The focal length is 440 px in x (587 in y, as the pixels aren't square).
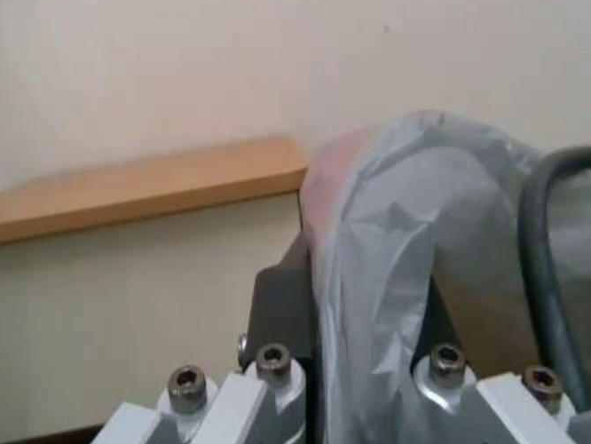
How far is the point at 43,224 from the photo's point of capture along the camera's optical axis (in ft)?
1.176

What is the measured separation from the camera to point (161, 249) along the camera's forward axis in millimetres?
383

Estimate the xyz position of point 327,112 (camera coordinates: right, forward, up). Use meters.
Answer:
(0.051, 0.703, 0.131)

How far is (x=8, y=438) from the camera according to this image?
0.407 meters

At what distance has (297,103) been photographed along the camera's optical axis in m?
0.698

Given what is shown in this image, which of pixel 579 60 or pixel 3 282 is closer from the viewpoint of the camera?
pixel 3 282

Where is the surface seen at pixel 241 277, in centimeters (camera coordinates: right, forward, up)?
(-4.9, 39.5, -3.8)

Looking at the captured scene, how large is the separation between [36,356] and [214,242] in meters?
0.185

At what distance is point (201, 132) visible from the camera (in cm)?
69.3

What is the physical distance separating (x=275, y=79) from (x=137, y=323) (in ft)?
1.294

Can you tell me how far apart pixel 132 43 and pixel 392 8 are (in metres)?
0.400

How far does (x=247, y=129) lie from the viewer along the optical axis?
0.697m

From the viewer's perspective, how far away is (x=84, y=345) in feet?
1.296

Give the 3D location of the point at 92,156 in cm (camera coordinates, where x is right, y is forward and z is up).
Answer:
(-32.0, 68.7, 7.7)

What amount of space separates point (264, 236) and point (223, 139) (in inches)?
13.24

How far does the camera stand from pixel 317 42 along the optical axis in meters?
0.684

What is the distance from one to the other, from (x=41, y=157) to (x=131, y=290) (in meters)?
0.406

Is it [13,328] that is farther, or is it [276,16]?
[276,16]

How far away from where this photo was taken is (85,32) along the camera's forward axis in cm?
65.7

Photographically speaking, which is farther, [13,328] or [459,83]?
[459,83]

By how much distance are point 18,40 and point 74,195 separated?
339mm
